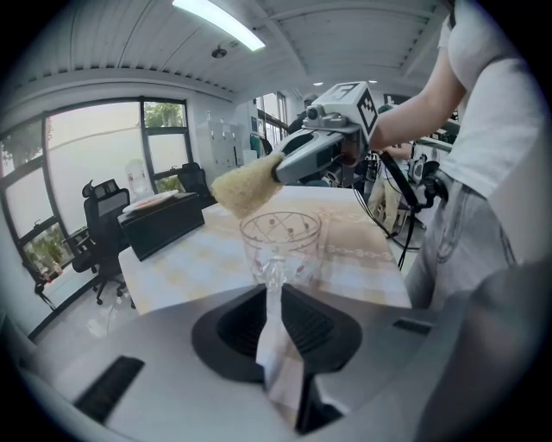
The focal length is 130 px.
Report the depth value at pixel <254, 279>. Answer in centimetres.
17.7 cm
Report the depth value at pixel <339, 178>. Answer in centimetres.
19.7 cm
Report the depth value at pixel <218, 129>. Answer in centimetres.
204.7 cm
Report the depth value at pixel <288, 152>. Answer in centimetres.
18.2 cm
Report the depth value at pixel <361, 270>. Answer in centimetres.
16.7 cm
